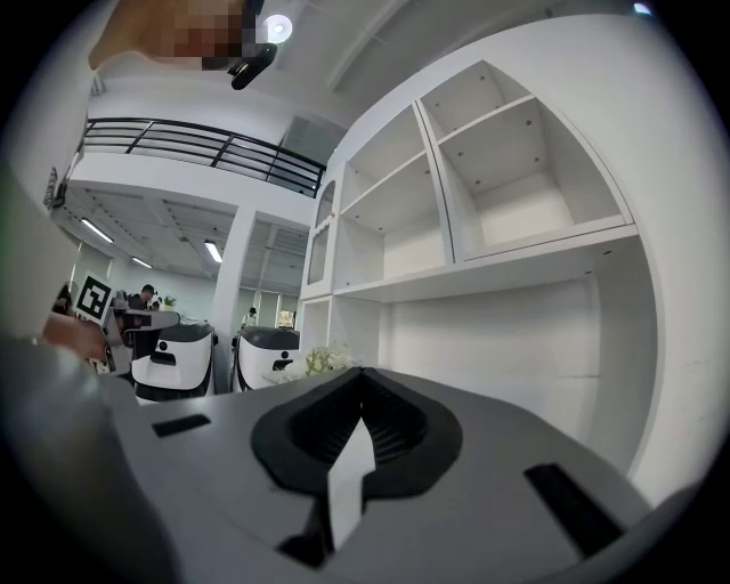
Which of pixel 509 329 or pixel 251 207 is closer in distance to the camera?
pixel 509 329

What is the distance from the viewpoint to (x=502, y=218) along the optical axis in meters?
0.40

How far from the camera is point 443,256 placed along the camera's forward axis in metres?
0.54

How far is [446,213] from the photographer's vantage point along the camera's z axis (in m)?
0.29

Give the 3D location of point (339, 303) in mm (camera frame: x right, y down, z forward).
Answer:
(-91, 51, 575)

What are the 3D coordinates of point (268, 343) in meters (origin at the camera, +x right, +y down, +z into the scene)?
(-0.651, 0.367, 1.030)

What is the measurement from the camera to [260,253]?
3018 mm

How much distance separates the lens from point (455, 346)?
0.49 metres

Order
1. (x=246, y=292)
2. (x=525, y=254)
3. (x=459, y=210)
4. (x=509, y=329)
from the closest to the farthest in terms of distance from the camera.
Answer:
(x=525, y=254) → (x=459, y=210) → (x=509, y=329) → (x=246, y=292)

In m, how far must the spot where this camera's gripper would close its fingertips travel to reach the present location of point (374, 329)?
0.57

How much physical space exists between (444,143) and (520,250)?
1.026ft

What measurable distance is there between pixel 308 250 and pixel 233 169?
219.6 centimetres

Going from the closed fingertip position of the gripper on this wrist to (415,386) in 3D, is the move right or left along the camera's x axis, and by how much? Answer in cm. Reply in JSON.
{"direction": "right", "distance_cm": 3.4}

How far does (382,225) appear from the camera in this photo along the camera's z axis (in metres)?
0.69

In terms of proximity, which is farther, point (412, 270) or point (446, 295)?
point (412, 270)

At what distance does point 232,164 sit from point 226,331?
2.13m

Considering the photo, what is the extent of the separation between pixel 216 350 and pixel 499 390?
1971mm

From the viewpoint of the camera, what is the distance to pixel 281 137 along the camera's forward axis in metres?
2.23

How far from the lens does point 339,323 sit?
0.57 meters

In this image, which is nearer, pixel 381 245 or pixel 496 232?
pixel 496 232

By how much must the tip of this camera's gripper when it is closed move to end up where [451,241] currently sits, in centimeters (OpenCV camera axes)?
(15.7, -13.8, 17.5)

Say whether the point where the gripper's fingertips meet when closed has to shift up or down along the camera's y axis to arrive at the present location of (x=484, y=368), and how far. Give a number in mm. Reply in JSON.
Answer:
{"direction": "down", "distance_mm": 175}

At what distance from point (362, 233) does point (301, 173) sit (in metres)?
2.34

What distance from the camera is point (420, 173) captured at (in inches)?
16.40

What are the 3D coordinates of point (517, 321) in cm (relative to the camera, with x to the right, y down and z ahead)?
(39.3, 8.4, 36.0)

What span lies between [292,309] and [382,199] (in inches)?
197.82

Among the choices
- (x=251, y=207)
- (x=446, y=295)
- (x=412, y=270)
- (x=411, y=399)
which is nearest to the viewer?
(x=411, y=399)
